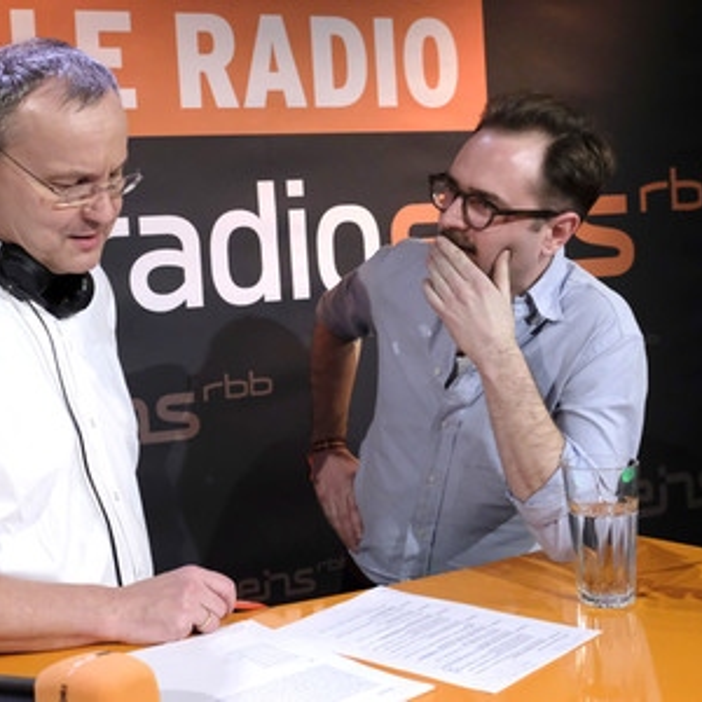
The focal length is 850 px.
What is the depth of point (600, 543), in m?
0.930
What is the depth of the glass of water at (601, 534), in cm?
97.2
